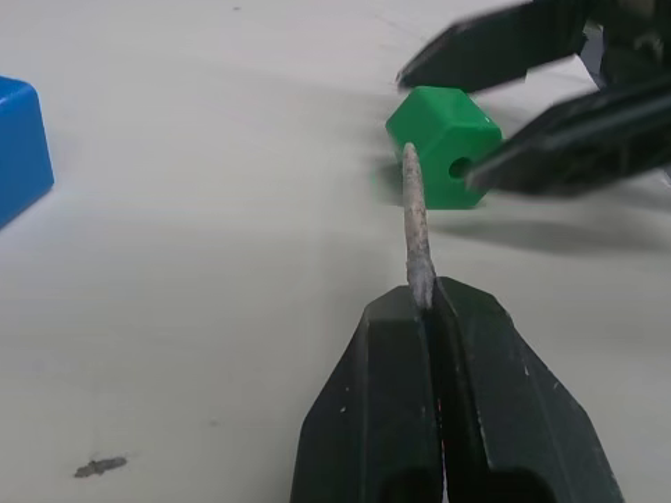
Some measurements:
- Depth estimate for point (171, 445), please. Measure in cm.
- 9.7 cm
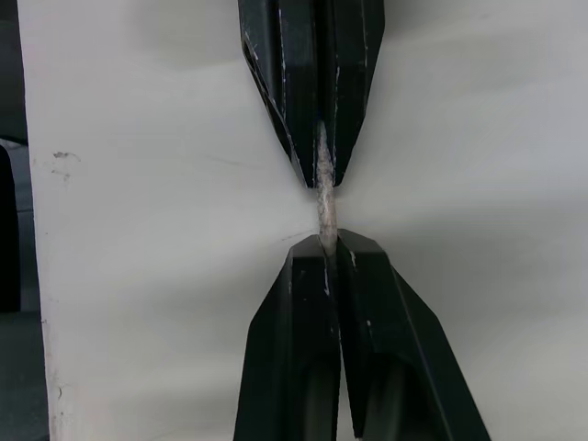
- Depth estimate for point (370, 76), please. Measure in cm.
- 8.0 cm
